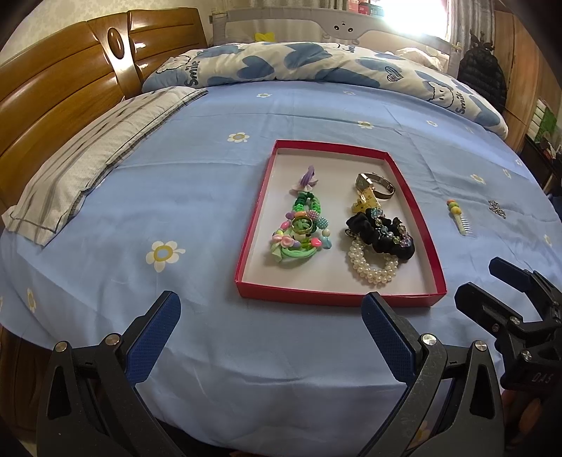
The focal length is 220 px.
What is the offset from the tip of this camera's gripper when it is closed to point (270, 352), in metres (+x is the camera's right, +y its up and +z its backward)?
(-0.001, -0.068, -0.035)

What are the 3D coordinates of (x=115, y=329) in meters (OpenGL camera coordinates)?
(-0.167, -0.104, -0.171)

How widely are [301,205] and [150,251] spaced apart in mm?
199

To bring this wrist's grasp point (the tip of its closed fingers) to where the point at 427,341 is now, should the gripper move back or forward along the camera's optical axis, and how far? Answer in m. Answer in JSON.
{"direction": "back", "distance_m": 0.070}

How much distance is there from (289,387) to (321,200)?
235 mm

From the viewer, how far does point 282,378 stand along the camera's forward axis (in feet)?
0.490

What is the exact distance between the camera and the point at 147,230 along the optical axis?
26.3 cm

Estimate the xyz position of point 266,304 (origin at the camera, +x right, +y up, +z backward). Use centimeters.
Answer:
(-0.4, -6.8, -19.4)

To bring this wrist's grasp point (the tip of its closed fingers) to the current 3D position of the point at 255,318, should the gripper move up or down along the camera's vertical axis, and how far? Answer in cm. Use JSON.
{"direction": "down", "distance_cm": 4.4}

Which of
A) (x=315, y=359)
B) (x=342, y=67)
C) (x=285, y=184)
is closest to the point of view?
(x=315, y=359)

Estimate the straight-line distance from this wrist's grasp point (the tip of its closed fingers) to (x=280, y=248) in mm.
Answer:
93

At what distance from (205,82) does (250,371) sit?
970mm

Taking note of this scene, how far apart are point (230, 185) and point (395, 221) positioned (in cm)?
23.8

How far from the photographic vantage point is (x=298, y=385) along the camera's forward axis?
0.144 meters

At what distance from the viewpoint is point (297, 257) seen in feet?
0.711

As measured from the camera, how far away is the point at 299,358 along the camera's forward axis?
6.31 inches

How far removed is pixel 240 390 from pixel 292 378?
1.74 inches

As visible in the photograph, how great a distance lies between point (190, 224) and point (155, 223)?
58 mm

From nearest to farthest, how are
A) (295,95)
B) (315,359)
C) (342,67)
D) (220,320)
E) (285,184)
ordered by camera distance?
(315,359), (220,320), (285,184), (295,95), (342,67)

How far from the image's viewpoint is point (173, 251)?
0.782 ft

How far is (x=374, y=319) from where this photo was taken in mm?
92

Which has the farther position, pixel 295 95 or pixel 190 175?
pixel 295 95

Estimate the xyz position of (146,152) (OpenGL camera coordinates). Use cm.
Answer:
(-29.2, 18.5, -42.2)

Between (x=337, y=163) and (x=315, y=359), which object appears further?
(x=337, y=163)

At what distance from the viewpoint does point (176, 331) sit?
0.176 metres

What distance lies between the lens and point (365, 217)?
22.6 cm

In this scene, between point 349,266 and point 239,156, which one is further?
point 239,156
